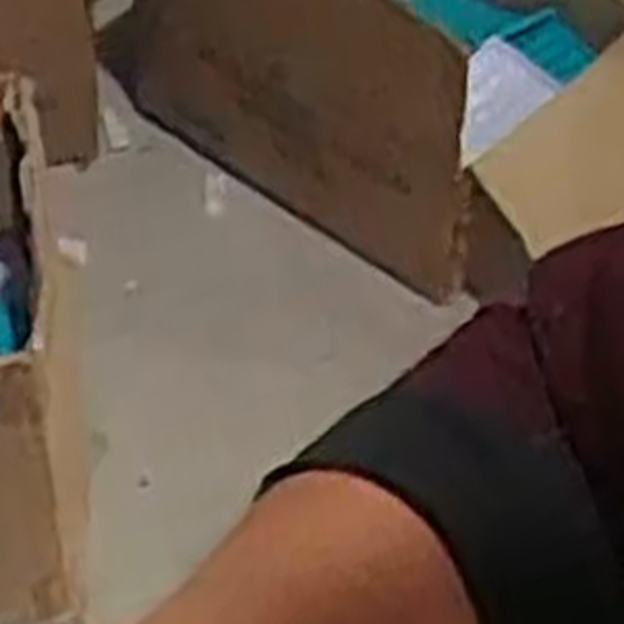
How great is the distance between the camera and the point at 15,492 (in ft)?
3.63

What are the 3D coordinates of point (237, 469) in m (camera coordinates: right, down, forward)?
(-0.063, 0.133, 1.400)

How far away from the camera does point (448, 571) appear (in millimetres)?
347

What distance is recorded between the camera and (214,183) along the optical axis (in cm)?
150.1

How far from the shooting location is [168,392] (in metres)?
1.41

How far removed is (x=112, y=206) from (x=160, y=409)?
20.4cm

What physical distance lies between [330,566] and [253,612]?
0.02 meters

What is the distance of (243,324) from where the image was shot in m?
1.45

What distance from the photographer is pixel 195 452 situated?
1385 millimetres

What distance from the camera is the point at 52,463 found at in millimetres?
1127

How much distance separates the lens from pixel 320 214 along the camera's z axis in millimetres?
1474

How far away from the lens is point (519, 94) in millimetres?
1353

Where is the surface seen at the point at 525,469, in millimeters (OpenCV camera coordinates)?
(47, 35, 371)

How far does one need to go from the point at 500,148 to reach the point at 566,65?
0.588 feet

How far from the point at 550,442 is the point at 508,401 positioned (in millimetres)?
21

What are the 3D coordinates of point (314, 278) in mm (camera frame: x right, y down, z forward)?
(2, -29, 1464)

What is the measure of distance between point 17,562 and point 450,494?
839 millimetres
